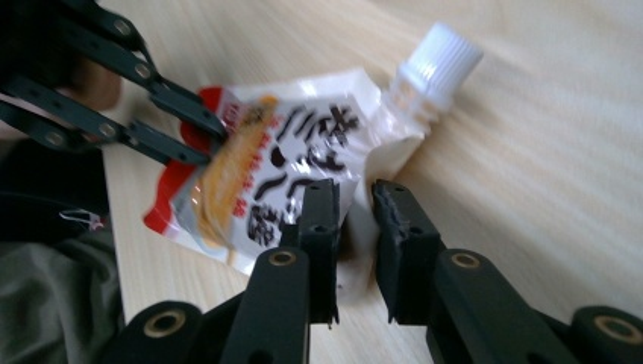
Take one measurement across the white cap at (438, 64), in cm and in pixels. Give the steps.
Real size ≈ 1.7 cm
Edge pixels: (417, 48), (462, 82)
Size in the image = √((462 − 417)² + (82 − 48)²) = 56 px
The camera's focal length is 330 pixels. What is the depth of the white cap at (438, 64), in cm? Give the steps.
Depth = focal length × real size ÷ size in the image = 330 × 1.7 ÷ 56 = 10.0 cm
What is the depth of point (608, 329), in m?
0.050
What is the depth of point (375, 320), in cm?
10.8
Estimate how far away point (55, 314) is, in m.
0.302
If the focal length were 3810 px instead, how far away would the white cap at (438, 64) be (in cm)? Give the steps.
Depth = focal length × real size ÷ size in the image = 3810 × 1.7 ÷ 56 = 115.7 cm
